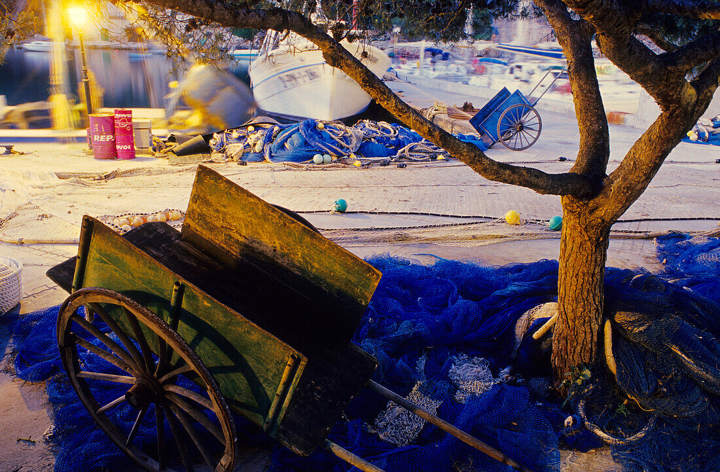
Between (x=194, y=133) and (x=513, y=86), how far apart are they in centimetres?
1749

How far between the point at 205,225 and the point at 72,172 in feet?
24.5

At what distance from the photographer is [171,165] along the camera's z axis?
10031 mm

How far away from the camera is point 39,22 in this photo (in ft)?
10.6

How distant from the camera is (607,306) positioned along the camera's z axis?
318 centimetres

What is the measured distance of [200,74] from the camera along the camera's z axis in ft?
60.9

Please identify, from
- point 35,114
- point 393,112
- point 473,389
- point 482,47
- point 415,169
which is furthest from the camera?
point 482,47

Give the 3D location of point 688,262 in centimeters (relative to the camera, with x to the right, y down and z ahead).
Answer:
(341, 27, 510)

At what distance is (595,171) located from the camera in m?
2.96

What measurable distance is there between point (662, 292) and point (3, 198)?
26.2 ft

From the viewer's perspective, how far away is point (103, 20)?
3.21m

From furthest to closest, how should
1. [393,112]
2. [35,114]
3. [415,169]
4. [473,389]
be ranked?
[35,114] > [415,169] > [473,389] > [393,112]

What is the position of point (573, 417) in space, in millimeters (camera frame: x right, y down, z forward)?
(1307, 1113, 3008)

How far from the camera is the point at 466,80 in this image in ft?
93.1

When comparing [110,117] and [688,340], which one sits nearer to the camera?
[688,340]

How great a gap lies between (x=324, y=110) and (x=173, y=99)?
24.2 ft

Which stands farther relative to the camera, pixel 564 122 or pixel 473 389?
pixel 564 122

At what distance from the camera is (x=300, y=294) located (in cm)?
288

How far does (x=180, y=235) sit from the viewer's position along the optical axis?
3.28m

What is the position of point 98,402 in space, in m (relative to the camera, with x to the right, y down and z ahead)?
(-1.60, 1.02, 3.01)

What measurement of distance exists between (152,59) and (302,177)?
41.0 meters

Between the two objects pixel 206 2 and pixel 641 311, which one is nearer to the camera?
pixel 206 2

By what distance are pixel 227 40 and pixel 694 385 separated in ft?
12.0
